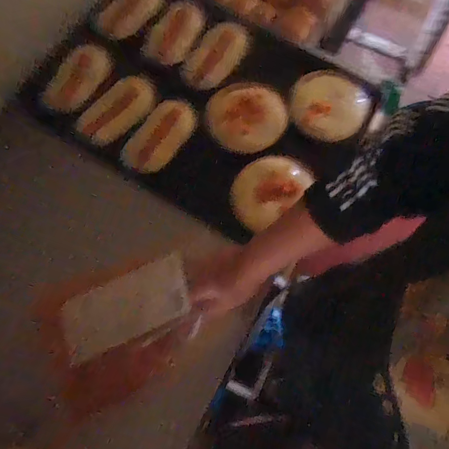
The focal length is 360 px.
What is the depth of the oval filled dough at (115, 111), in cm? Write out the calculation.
Opposite edges: (86, 139), (150, 81)
Real size ≈ 16.8 cm
Size in pixels = √((150 - 86)² + (139 - 81)²) = 86 px
Distance from the camera = focal length · real size / size in pixels = 360 · 16.8 / 86 = 70.3 cm
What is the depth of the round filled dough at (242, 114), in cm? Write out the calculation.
Opposite edges: (205, 118), (289, 118)
Real size ≈ 15.9 cm
Size in pixels = 289 - 205 = 84 px
Distance from the camera = focal length · real size / size in pixels = 360 · 15.9 / 84 = 68.1 cm
